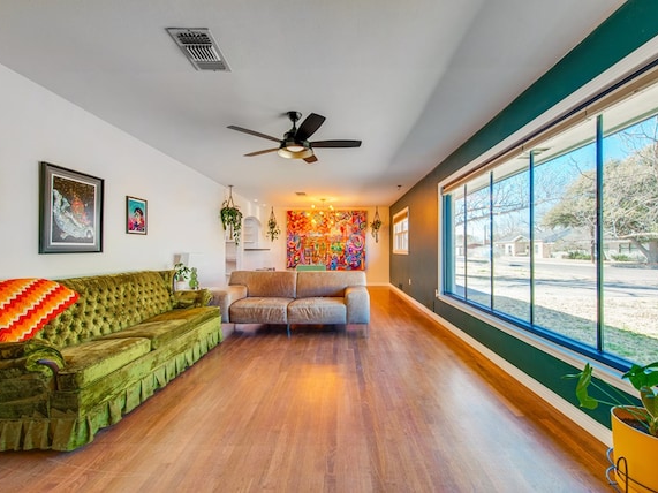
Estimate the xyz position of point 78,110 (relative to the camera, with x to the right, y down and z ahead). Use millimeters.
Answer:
(-2422, -1323, 2776)

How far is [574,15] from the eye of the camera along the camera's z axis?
162 centimetres

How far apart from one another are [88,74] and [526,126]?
3569 millimetres

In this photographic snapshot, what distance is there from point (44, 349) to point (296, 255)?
7247 millimetres

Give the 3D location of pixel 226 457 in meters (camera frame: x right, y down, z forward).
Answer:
(-0.58, 1.20, 1.61)

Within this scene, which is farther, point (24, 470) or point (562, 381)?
point (562, 381)

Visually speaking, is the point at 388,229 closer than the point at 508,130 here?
No

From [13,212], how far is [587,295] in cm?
433

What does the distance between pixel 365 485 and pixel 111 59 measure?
10.3ft

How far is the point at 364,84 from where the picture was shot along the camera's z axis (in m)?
2.32

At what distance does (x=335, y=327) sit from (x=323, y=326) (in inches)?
8.8

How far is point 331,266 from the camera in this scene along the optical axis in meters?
8.77

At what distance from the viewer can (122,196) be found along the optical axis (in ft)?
11.1

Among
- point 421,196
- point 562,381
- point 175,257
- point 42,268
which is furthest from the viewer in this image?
point 421,196

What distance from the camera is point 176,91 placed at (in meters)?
2.43

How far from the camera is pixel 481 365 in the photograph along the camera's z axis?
2.79 metres

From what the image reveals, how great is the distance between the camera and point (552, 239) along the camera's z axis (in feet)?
7.54

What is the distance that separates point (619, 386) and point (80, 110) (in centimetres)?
474

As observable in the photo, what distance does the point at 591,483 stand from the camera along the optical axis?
1401 millimetres

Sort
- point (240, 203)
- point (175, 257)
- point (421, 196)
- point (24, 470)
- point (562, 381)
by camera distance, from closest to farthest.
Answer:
point (24, 470)
point (562, 381)
point (175, 257)
point (421, 196)
point (240, 203)

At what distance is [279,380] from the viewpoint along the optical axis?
8.32 ft

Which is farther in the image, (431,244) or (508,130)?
(431,244)

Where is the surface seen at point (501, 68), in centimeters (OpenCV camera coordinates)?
(129, -133, 209)
